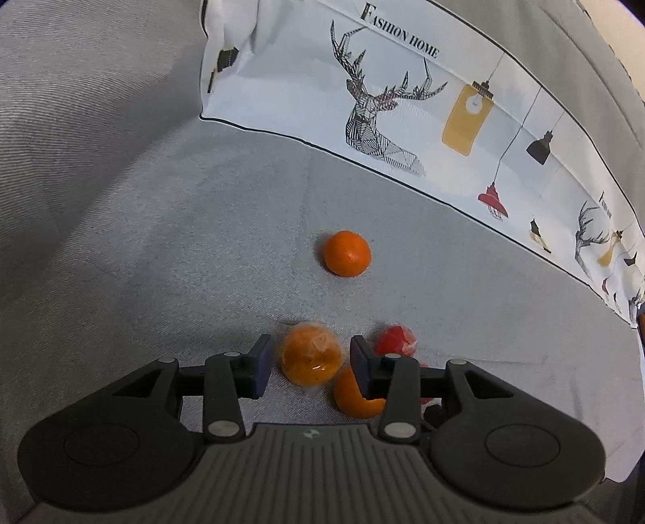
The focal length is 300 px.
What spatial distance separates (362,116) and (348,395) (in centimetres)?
35.5

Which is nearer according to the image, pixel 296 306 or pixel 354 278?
pixel 296 306

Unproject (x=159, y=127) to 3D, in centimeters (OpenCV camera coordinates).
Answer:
(-12.8, -11.7, 20.5)

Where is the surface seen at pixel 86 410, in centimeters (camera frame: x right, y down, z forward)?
(-5.8, 3.6, 5.3)

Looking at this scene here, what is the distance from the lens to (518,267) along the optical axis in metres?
0.378

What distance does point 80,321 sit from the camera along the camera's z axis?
5.71 inches

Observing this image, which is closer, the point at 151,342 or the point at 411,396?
the point at 411,396

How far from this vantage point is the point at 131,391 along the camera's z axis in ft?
0.231

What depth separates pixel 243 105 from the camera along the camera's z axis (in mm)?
312

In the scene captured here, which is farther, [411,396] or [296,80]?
[296,80]

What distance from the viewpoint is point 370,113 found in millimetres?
376

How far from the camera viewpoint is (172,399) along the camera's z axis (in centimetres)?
7.3

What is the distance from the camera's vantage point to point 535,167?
0.423 m

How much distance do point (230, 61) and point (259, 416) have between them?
0.366 m

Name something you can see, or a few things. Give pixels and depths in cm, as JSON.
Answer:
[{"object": "plastic-wrapped orange", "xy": [311, 355], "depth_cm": 17.0}, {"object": "grey bedcover", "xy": [202, 250], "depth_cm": 21.1}]

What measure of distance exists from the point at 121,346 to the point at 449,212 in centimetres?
38.5

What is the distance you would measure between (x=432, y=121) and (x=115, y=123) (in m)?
0.417

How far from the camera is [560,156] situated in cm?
39.7
